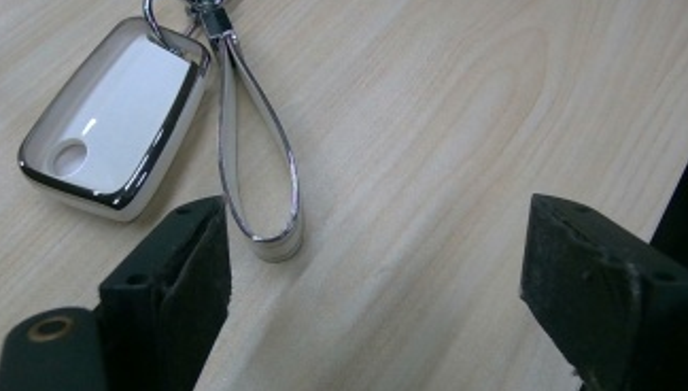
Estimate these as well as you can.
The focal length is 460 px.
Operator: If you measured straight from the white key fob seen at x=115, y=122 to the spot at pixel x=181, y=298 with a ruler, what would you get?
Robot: 9.1 centimeters
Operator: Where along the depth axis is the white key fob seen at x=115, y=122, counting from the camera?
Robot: 14.0 centimeters
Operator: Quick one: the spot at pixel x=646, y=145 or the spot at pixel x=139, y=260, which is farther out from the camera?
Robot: the spot at pixel x=646, y=145
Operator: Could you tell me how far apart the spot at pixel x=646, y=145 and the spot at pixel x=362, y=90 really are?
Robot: 9.4 centimeters
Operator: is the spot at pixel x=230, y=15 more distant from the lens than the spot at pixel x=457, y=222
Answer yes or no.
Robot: yes
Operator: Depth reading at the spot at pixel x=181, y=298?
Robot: 7.2 centimeters
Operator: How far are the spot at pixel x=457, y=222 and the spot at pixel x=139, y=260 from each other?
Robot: 9.3 centimeters
